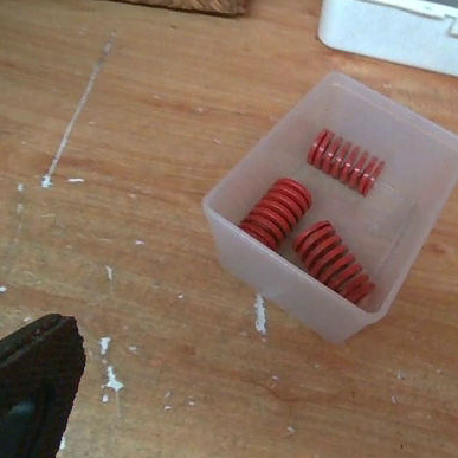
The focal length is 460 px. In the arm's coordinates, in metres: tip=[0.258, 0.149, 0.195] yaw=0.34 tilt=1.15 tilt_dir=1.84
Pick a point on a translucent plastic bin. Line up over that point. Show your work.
Translucent plastic bin: pixel (385, 226)
Going straight down, the gripper lands at: (245, 456)
Offset right in the image ≈ 0.089 m
Offset up in the image ≈ 0.146 m
Image right, in the arm's axes = (cos(yaw), sin(yaw)) = (cos(0.34), sin(0.34)) = (0.943, 0.333)
Image up, in the arm's axes = (-sin(yaw), cos(yaw)) = (-0.333, 0.943)
Move = offset right × image right + offset up × image up = 0.089 × (0.943, 0.333) + 0.146 × (-0.333, 0.943) = (0.035, 0.167) m
Target = tip + move = (0.258, 0.149) + (0.035, 0.167) = (0.293, 0.316) m
Length of the move = √(0.035² + 0.167²) = 0.171 m
Already lined up (within 0.02 m)? 0.171 ≥ 0.02, so no
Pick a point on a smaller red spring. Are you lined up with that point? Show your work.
Smaller red spring: pixel (322, 250)
Going straight down, the gripper lands at: (245, 456)
Offset right in the image ≈ 0.036 m
Offset up in the image ≈ 0.105 m
Image right, in the arm's axes = (cos(yaw), sin(yaw)) = (cos(0.34), sin(0.34)) = (0.943, 0.333)
Image up, in the arm's axes = (-sin(yaw), cos(yaw)) = (-0.333, 0.943)
Move = offset right × image right + offset up × image up = 0.036 × (0.943, 0.333) + 0.105 × (-0.333, 0.943) = (-0.001, 0.111) m
Target = tip + move = (0.258, 0.149) + (-0.001, 0.111) = (0.257, 0.260) m
Length of the move = √((-0.001)² + 0.111²) = 0.111 m
Lined up (within 0.02 m)? 0.111 ≥ 0.02, so no
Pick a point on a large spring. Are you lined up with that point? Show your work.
Large spring: pixel (277, 213)
Going straight down, the gripper lands at: (245, 456)
Offset right in the image ≈ 0.009 m
Offset up in the image ≈ 0.130 m
Image right, in the arm's axes = (cos(yaw), sin(yaw)) = (cos(0.34), sin(0.34)) = (0.943, 0.333)
Image up, in the arm's axes = (-sin(yaw), cos(yaw)) = (-0.333, 0.943)
Move = offset right × image right + offset up × image up = 0.009 × (0.943, 0.333) + 0.130 × (-0.333, 0.943) = (-0.035, 0.126) m
Target = tip + move = (0.258, 0.149) + (-0.035, 0.126) = (0.223, 0.275) m
Length of the move = √((-0.035)² + 0.126²) = 0.131 m
Lined up (within 0.02 m)? 0.131 ≥ 0.02, so no
